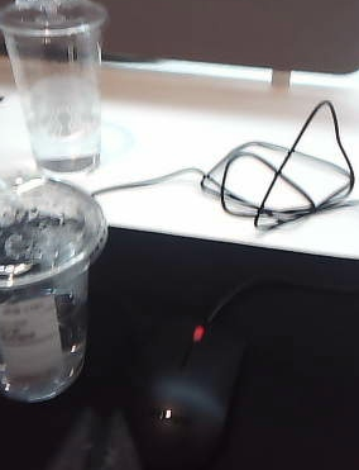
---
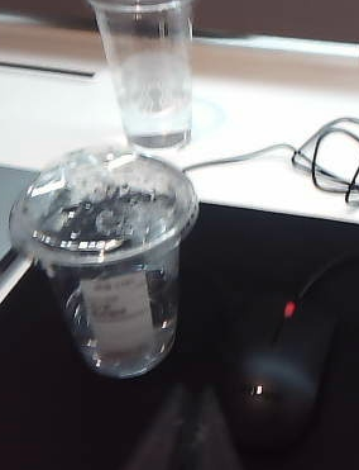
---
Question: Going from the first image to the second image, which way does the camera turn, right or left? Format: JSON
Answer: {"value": "left"}

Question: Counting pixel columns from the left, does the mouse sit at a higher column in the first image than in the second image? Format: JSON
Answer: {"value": "no"}

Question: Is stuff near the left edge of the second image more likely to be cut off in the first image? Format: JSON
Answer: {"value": "yes"}

